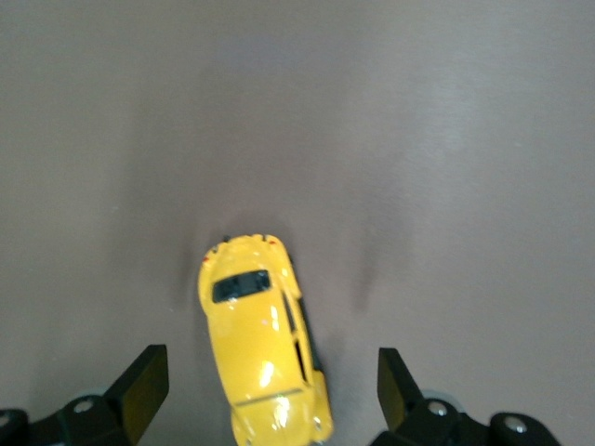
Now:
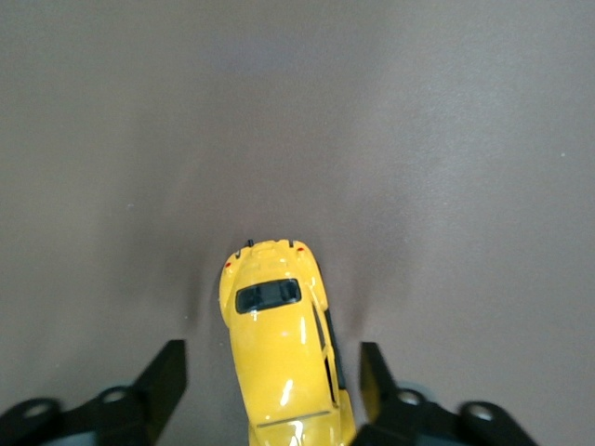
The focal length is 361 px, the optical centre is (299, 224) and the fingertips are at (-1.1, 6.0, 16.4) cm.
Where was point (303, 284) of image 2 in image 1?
[274, 275]
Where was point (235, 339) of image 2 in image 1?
[213, 327]
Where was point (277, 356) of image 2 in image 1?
[251, 341]
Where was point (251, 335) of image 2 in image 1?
[227, 323]
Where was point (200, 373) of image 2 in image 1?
[186, 360]
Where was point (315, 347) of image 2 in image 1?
[285, 332]
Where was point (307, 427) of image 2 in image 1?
[281, 405]
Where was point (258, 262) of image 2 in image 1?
[233, 256]
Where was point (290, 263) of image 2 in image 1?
[262, 256]
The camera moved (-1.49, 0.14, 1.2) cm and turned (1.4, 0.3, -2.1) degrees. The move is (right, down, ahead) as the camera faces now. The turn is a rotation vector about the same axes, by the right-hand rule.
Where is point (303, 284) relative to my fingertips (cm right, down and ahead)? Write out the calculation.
Same point in image 1: (274, 275)
Lens distortion: small
Without the rotation = (274, 275) rotated by (-1.4, -0.3, 2.1) degrees = (270, 283)
Shift in x = 270 − 303 = -33 px
Pixels from centre = 270 − 299 = -29 px
Depth = (focal length × move right − pixels from centre × move ahead) / shift = (361 × (-1.49) − (-29) × 1.2) / (-33) = (-537.89 − (-34.8)) / (-33) = -503.09 / (-33) = 15.2 cm
Right of the camera = (x − centre x) × depth / focal length = (303 − 299) × 15.2 / 361 = 0.2 cm
Down from the camera = (y − centre y) × depth / focal length = (284 − 224) × 15.2 / 361 = 2.5 cm
Offset = (right, down, depth) − fingertips = (0.2, 2.5, 15.2) − (-1.1, 6.0, 16.4) = (1.3, -3.5, -1.2) cm
Between the fingers? no
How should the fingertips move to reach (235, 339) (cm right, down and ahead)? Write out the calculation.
Same point in image 1: (213, 327)
Lens distortion: small
Without the rotation = (213, 327) rotated by (-1.4, -0.3, 2.1) degrees = (206, 333)
Shift in x = 206 − 235 = -29 px
Pixels from centre = 206 − 299 = -93 px
Depth = (focal length × move right − pixels from centre × move ahead) / shift = (361 × (-1.49) − (-93) × 1.2) / (-29) = (-537.89 − (-111.6)) / (-29) = -426.29 / (-29) = 14.7 cm
Right of the camera = (x − centre x) × depth / focal length = (235 − 299) × 14.7 / 361 = -2.6 cm
Down from the camera = (y − centre y) × depth / focal length = (339 − 224) × 14.7 / 361 = 4.7 cm
Offset = (right, down, depth) − fingertips = (-2.6, 4.7, 14.7) − (-1.1, 6.0, 16.4) = (-1.5, -1.3, -1.7) cm
Between the fingers? maybe
